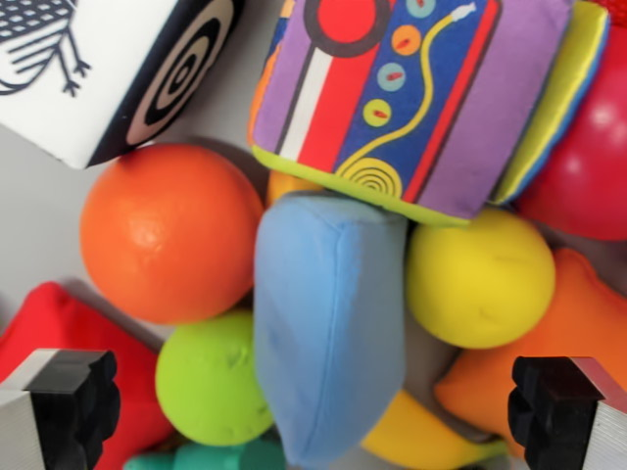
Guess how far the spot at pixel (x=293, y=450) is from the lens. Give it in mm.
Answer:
Roughly 136 millimetres.
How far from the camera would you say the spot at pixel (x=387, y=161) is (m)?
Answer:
0.153 metres or so.
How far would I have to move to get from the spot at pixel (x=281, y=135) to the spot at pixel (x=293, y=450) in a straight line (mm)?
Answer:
Close to 91 millimetres.
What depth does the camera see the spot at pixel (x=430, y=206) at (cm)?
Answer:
It's roughly 15.8 centimetres from the lens.
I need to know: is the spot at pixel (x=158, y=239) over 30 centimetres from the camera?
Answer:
No.
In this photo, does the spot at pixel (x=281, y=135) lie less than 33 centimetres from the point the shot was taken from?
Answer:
Yes.
